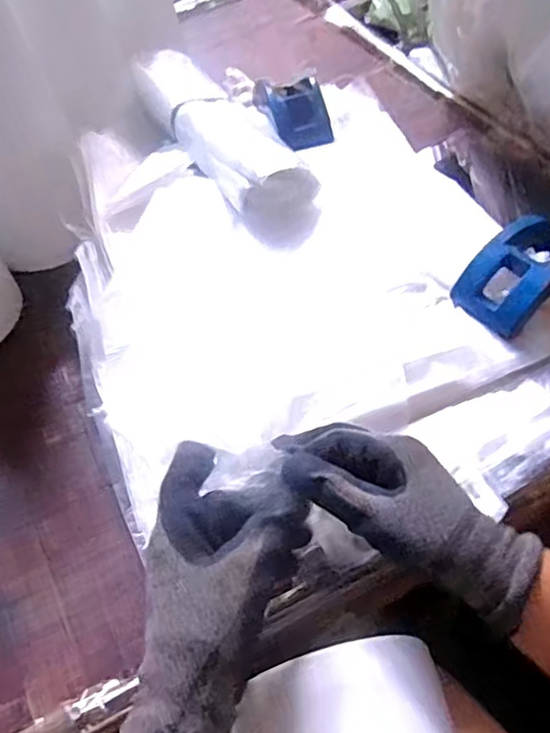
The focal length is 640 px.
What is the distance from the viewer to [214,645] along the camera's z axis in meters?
0.289

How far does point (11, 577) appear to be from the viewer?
43.3 centimetres

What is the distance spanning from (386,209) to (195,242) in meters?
0.179

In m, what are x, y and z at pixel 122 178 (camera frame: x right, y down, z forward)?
(-0.144, -0.176, 0.619)

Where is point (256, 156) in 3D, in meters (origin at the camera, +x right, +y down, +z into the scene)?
(-0.016, -0.185, 0.583)

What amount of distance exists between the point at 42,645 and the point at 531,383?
39.7cm

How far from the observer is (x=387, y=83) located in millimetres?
787

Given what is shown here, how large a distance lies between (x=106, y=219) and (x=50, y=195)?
0.089 m

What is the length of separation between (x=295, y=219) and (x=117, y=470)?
26.9 cm

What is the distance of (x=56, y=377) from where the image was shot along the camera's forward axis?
0.544m

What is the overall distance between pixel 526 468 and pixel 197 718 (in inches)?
11.08

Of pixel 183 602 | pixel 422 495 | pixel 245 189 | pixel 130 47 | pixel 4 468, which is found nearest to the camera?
pixel 183 602

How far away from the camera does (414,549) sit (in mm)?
338

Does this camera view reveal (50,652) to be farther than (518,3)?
No

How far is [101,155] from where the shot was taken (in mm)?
605

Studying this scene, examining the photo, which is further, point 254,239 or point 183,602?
point 254,239

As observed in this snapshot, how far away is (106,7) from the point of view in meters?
0.672

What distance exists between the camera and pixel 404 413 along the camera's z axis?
0.456 m

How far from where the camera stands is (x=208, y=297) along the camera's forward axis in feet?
1.788

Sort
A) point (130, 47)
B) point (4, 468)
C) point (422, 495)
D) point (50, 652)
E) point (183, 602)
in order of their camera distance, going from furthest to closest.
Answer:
point (130, 47), point (4, 468), point (50, 652), point (422, 495), point (183, 602)

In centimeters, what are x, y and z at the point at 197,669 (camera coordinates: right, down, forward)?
(-3.6, 13.9, 28.4)

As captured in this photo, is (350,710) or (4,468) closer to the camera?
(350,710)

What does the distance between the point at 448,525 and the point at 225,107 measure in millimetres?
489
